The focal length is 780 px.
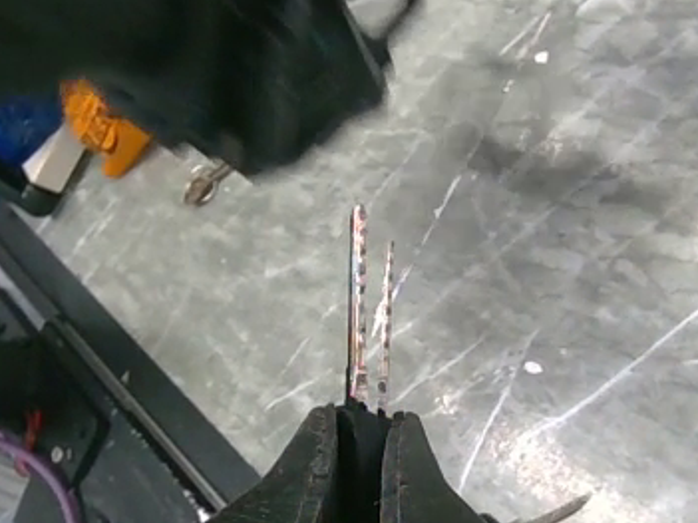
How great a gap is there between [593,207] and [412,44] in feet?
0.47

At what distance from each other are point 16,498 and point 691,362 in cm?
47.8

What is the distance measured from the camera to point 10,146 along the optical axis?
589 mm

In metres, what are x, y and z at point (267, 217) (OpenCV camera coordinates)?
(-0.046, -0.025, 0.459)

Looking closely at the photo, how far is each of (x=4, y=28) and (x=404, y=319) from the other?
0.23 m

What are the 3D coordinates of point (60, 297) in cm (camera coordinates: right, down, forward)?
(-21.2, 2.7, 58.8)

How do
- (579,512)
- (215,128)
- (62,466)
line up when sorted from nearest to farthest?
(215,128) → (579,512) → (62,466)

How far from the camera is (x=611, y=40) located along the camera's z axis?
34.3 centimetres

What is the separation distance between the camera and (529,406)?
32.9 cm

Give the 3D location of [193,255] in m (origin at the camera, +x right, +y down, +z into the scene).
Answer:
(-0.096, -0.003, 0.496)

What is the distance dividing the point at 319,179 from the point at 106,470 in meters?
0.24

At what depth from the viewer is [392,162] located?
16.06 inches

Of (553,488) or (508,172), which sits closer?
(553,488)

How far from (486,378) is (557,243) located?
68 mm

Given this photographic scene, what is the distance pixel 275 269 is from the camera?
0.45m

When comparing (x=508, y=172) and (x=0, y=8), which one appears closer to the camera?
(x=0, y=8)

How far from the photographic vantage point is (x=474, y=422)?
0.34m

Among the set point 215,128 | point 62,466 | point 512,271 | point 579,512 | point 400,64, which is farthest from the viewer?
point 62,466

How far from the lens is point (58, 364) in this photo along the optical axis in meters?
0.56

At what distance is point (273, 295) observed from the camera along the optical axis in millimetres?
443

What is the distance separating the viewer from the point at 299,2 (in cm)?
23.8

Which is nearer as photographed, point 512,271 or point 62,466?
point 512,271

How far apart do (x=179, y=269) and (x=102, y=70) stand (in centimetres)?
27.7
